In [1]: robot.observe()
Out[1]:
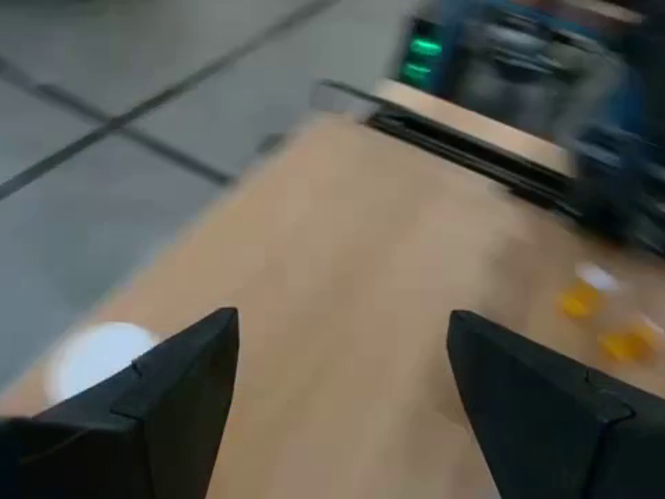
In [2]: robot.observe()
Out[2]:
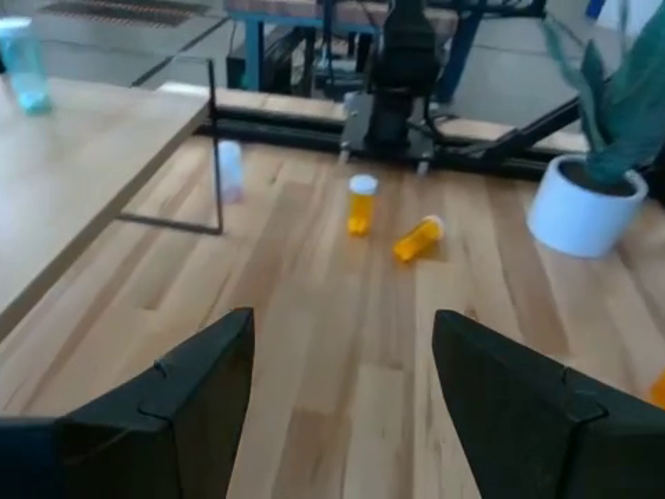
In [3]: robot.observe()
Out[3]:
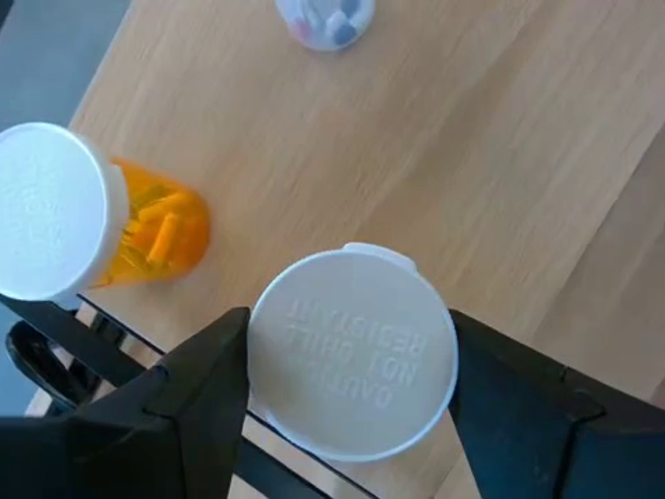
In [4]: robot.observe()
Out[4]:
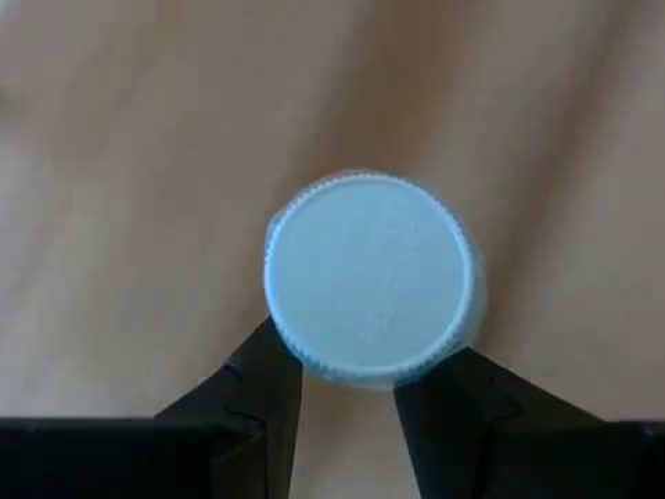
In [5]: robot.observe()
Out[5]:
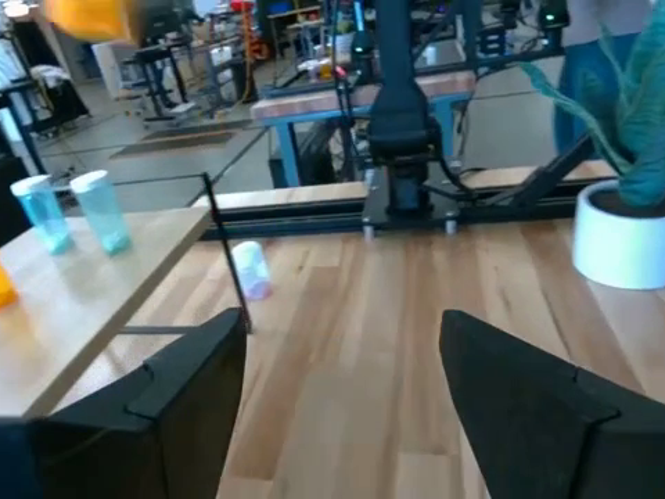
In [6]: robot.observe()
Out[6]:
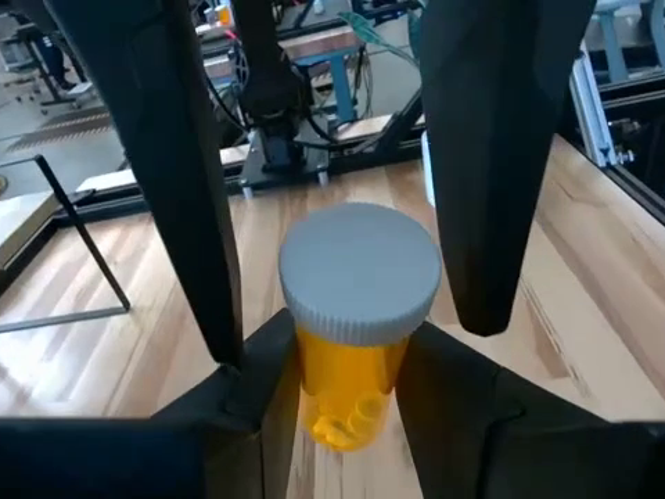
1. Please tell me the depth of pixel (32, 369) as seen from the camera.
Around 427 mm.
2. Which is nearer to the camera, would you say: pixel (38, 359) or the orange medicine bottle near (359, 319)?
The orange medicine bottle near (359, 319) is in front.
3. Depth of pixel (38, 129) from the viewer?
Looks like 4218 mm.
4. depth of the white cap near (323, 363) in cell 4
Somewhere near 63 mm.
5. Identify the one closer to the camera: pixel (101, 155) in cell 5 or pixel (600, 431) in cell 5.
Pixel (600, 431) in cell 5, it seems.
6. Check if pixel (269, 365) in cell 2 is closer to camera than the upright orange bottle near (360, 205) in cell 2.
Yes.
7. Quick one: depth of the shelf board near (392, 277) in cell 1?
Close to 536 mm.
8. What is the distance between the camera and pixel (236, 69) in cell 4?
Roughly 160 mm.
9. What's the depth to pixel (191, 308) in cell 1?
Looks like 465 mm.
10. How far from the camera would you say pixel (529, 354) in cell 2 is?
Approximately 83 mm.
